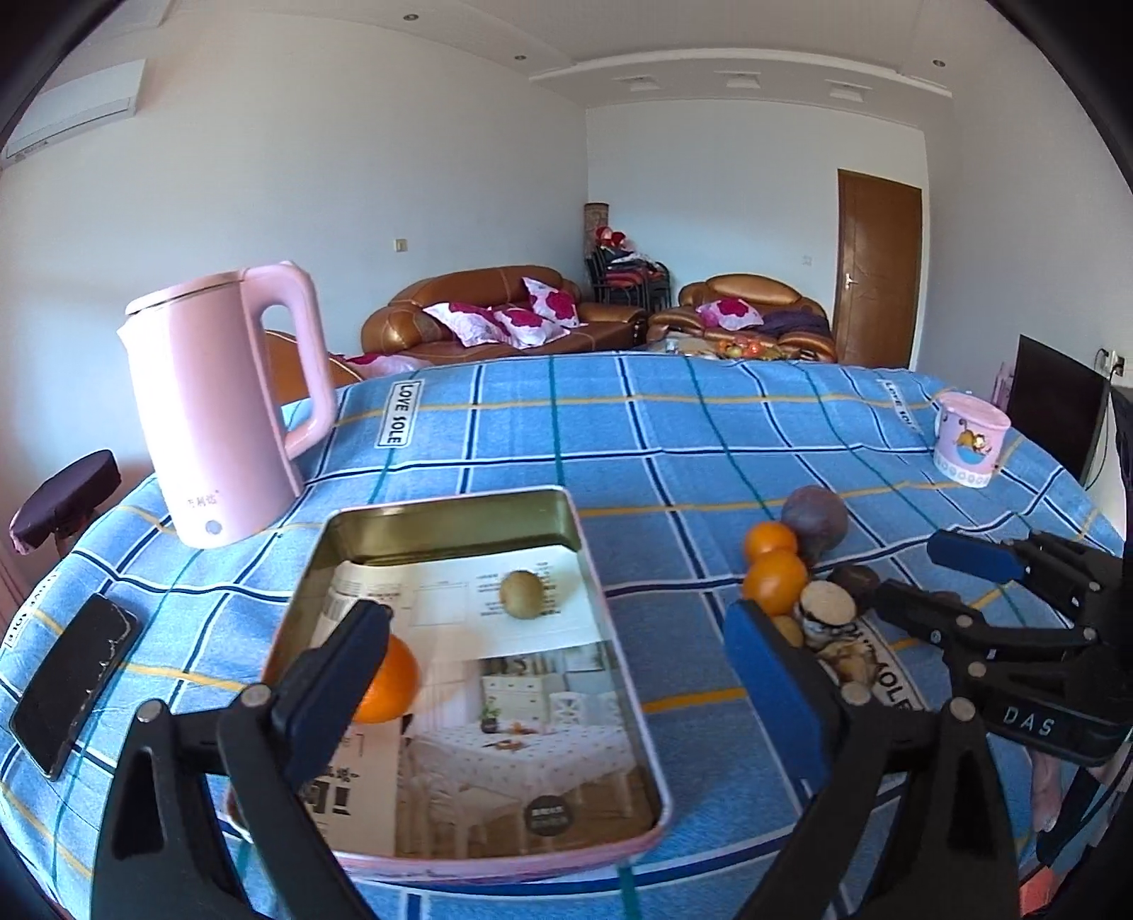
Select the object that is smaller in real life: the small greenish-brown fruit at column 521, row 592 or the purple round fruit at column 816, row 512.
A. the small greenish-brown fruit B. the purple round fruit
A.

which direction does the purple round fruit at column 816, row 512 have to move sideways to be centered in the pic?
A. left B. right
A.

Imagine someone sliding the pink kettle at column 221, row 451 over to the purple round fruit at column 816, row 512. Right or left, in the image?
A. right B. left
A.

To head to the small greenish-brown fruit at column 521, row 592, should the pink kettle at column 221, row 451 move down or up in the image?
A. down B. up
A.

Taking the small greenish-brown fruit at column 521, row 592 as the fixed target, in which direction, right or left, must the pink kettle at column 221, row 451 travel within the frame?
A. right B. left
A.

